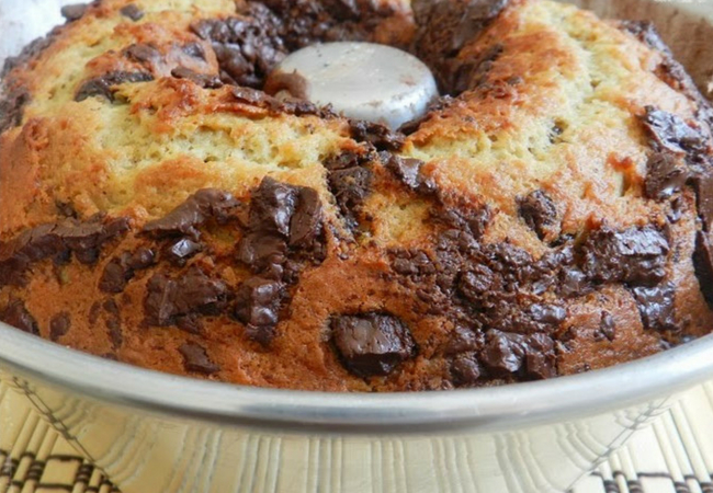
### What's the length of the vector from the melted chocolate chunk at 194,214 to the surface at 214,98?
roughly 4.2 centimetres

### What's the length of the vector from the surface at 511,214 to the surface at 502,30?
roughly 9.1 centimetres

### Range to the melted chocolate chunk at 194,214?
About 29.9 centimetres from the camera.

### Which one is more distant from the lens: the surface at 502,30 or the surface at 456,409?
The surface at 502,30.

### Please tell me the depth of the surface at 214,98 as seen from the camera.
Close to 32.6 centimetres.

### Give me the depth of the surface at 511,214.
30.6 centimetres.

